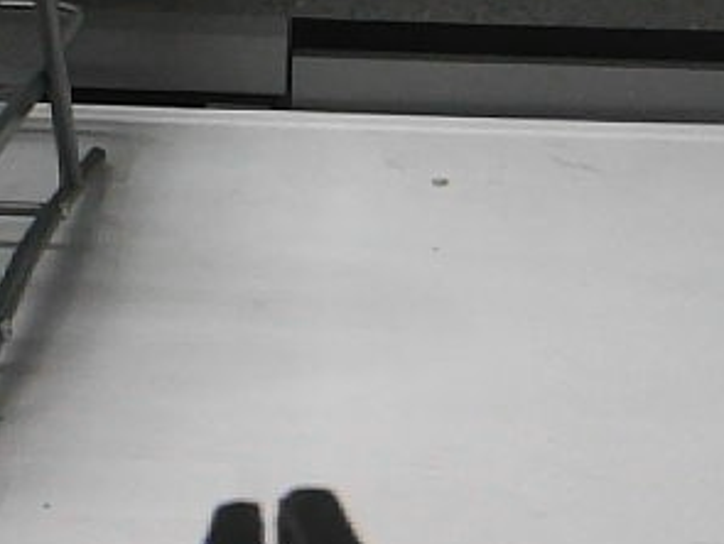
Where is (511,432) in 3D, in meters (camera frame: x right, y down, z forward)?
(0.052, 0.056, 0.429)

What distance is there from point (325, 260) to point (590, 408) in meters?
0.143

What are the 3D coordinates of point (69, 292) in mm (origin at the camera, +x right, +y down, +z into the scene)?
(-122, 9, 497)

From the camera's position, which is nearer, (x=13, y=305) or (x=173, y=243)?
(x=13, y=305)

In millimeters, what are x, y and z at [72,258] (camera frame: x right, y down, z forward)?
(-127, -6, 523)

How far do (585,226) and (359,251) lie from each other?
0.109m

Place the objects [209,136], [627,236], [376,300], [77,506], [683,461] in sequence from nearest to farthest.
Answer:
1. [77,506]
2. [683,461]
3. [376,300]
4. [627,236]
5. [209,136]

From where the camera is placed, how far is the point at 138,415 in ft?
1.395

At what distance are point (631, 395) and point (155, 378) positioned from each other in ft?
0.576

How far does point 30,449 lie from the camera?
405mm

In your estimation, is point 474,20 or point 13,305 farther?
point 474,20

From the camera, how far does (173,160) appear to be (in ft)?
2.029

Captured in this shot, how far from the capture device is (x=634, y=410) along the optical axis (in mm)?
445

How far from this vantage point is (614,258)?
54.5cm

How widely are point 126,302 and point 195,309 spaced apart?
0.029 metres

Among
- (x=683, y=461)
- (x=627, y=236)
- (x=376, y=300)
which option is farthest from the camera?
(x=627, y=236)

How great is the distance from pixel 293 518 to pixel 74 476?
0.997ft

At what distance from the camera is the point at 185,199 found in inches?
22.84

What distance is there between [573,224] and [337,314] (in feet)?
0.463

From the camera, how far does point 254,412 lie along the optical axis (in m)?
0.431

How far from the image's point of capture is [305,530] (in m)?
0.103

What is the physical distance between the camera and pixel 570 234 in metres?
0.564

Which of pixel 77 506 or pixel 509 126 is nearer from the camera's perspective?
pixel 77 506
